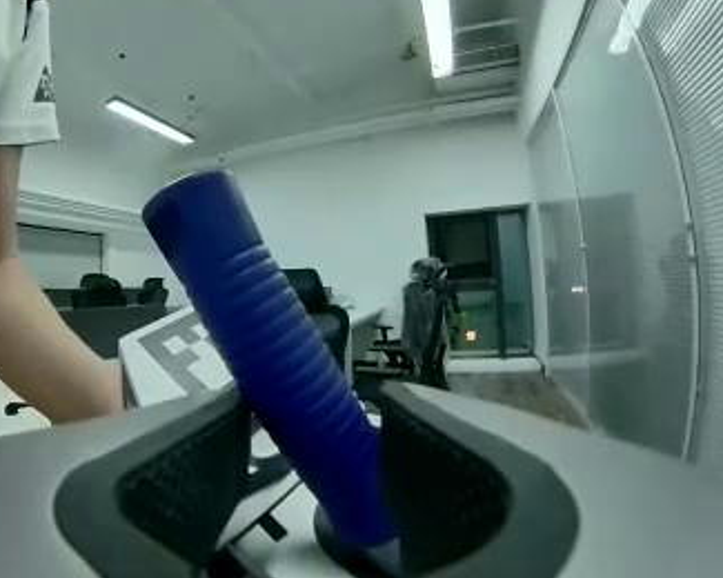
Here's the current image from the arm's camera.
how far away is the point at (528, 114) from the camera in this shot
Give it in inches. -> Close to 126.1 inches.
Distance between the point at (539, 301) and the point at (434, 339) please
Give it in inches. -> The distance is about 100.8 inches.
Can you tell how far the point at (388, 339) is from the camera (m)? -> 3.406 metres, roughly.
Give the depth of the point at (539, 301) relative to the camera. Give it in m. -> Approximately 3.959 metres.
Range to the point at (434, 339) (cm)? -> I'd say 205.4 centimetres.
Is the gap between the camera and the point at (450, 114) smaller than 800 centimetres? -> yes
